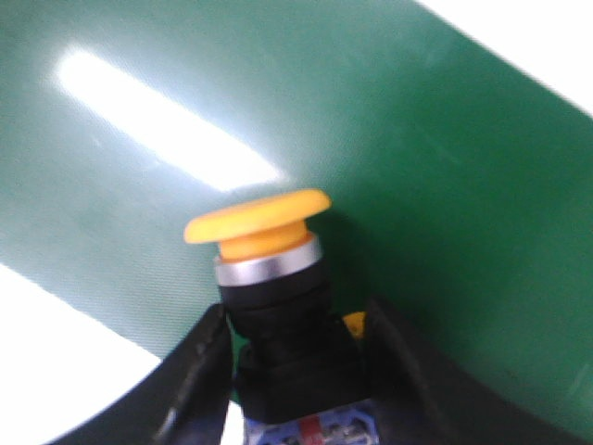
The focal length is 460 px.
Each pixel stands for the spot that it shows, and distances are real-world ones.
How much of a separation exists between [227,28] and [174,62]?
2.1 centimetres

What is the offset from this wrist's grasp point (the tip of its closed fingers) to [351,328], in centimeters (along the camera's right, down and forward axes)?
(1.2, -0.1, 0.4)

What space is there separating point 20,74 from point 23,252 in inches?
2.38

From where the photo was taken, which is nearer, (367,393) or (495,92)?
(367,393)

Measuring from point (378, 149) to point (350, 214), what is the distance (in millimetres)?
25

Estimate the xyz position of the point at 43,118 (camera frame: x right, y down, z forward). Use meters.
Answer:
(-0.085, -0.032, 0.156)

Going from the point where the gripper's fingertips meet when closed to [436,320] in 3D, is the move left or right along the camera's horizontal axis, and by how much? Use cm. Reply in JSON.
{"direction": "right", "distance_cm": 4.8}

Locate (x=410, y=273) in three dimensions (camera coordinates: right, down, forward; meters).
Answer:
(0.041, 0.022, 0.162)

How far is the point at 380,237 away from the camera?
161mm

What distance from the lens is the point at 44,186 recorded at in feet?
0.516

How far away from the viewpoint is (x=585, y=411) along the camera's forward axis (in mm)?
165

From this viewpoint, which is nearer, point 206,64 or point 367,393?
point 367,393

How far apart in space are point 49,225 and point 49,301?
0.027m

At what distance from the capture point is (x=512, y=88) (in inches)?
6.31

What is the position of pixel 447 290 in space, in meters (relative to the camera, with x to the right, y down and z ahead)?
(0.054, 0.028, 0.162)

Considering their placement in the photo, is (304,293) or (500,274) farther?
(500,274)

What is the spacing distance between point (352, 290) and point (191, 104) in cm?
8.6

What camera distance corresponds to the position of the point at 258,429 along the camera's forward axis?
3.95 inches

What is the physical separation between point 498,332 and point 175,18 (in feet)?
0.514

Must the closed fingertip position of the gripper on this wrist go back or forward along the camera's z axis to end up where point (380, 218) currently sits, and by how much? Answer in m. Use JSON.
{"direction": "forward", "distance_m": 0.044}

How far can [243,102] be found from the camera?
158 mm

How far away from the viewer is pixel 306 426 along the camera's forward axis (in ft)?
0.335

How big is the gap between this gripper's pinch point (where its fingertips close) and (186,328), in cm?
6.1

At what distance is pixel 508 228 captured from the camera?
162mm

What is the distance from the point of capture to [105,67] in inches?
6.14
